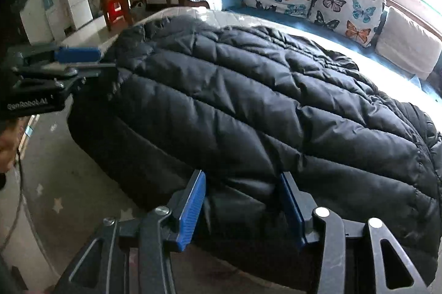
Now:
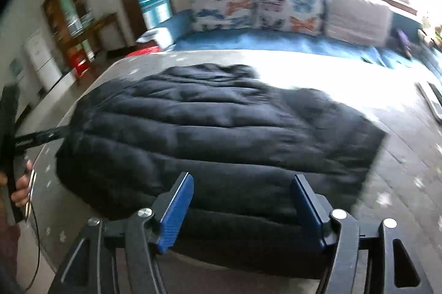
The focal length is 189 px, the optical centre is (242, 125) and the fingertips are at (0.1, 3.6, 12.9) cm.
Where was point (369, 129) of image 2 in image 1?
out of view
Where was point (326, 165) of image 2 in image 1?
[439, 192]
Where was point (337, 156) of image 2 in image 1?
out of view
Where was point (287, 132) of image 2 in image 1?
[418, 149]
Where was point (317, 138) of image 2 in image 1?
[432, 162]
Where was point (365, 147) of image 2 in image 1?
out of view
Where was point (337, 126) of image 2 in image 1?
out of view
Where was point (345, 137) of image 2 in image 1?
out of view
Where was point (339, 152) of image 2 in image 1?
out of view
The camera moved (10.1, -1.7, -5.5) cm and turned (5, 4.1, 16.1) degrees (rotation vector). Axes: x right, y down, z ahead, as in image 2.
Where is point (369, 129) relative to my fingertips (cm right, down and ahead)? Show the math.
In image 1: out of view, so can't triangulate
Depth by eye: about 15.8 cm
Right of the camera: about 12.8 cm
Down from the camera: about 0.4 cm
Offset = (right, down, depth) - fingertips = (12.8, 0.4, 15.8) - (0.1, 3.6, 12.9) = (12.7, -3.2, 2.9) cm
If I closed now, would that point be between the fingertips? no
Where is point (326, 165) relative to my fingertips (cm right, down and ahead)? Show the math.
In image 1: (439, 192)
Lens distortion: too large to triangulate
Depth by eye: about 14.7 cm
Right of the camera: about 7.2 cm
Down from the camera: about 3.4 cm
Offset = (right, down, depth) - fingertips = (7.2, 3.4, 14.7) - (0.1, 3.6, 12.9) = (7.1, -0.2, 1.8) cm
If I closed now, would that point be between the fingertips? no
